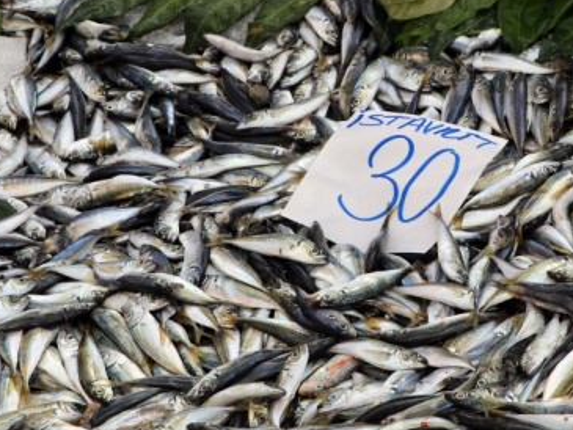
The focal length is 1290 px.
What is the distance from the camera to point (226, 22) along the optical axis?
3.47m

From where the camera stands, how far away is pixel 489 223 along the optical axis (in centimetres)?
275

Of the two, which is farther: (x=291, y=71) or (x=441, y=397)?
(x=291, y=71)

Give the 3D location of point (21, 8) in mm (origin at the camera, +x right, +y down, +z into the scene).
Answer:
(-731, -570, 3589)

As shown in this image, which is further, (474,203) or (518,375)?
(474,203)

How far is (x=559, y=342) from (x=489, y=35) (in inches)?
43.9

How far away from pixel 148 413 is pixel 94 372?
0.18 metres

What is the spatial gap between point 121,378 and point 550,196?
3.22ft

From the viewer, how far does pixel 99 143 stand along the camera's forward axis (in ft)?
10.5

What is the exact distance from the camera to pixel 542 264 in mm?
2529

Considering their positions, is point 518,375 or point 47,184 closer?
point 518,375

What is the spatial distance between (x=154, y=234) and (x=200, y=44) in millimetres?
775

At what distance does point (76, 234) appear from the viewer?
2.87 metres

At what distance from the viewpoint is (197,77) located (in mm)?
3351

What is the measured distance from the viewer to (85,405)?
2.47 meters

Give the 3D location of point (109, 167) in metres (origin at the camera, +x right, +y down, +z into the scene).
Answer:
(-0.42, -0.11, 3.06)

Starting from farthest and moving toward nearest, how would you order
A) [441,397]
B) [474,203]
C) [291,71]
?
1. [291,71]
2. [474,203]
3. [441,397]

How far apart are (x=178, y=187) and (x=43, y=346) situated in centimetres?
55

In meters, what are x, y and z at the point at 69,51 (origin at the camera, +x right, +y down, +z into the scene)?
(-0.58, -0.44, 3.47)

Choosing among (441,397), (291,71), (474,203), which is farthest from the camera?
(291,71)

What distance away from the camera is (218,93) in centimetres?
334

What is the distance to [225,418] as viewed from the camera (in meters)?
2.37

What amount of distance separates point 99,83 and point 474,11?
99 centimetres
